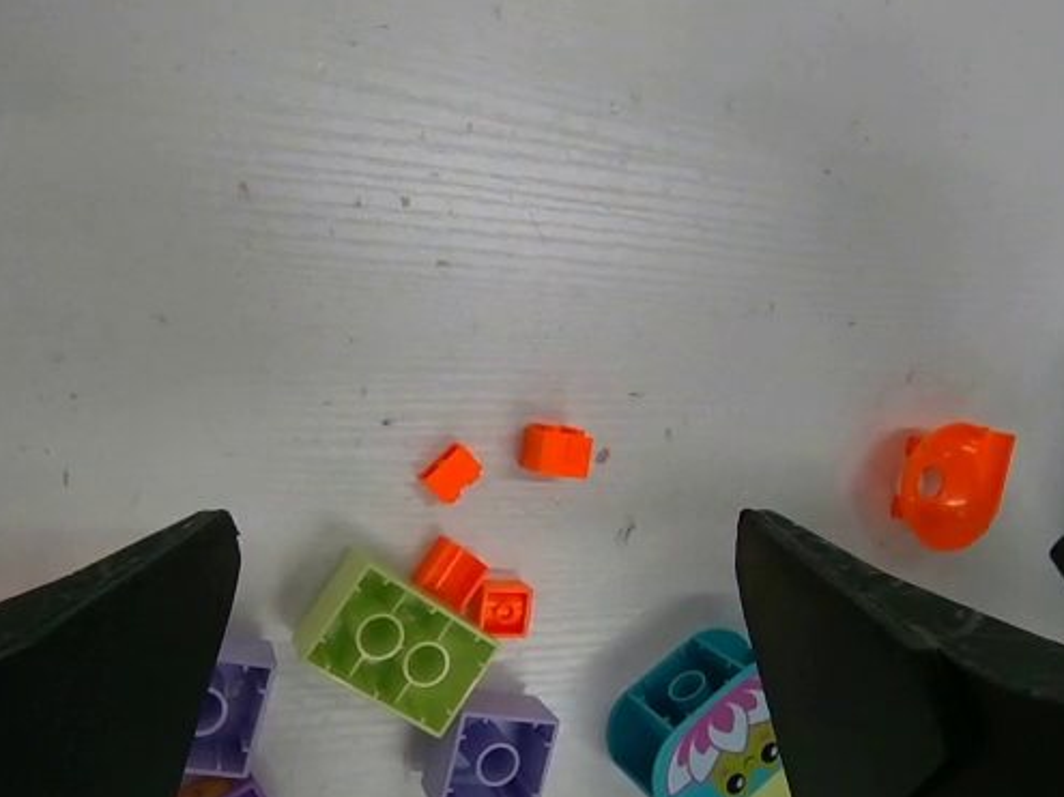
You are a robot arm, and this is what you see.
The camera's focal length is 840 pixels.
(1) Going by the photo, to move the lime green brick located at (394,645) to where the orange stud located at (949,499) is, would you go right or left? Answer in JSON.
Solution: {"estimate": "right"}
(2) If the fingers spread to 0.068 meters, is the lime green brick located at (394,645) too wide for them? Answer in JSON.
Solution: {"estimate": false}
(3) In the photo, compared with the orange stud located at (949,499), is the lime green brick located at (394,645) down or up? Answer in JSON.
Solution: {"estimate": "down"}
